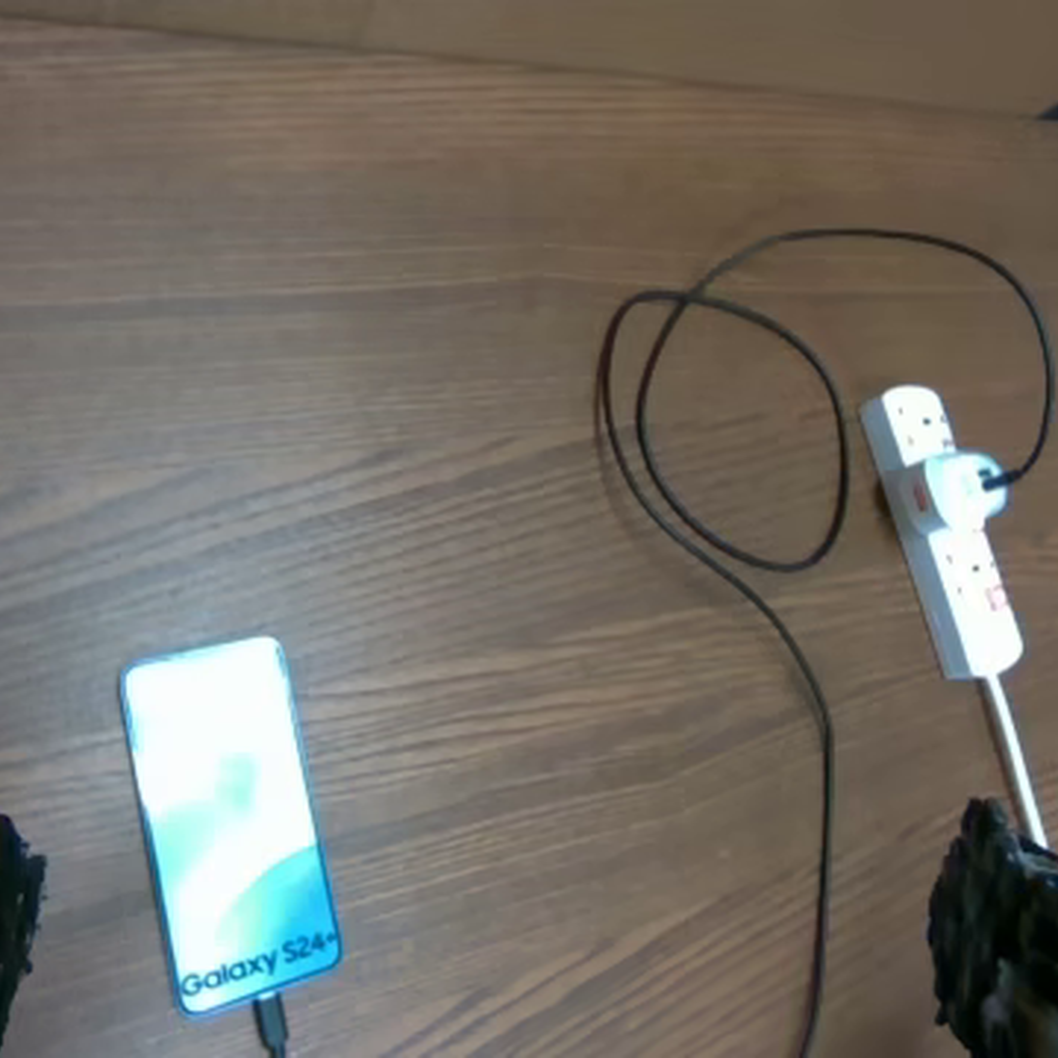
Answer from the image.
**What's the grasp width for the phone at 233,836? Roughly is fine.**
73 mm

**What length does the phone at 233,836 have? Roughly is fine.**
159 mm

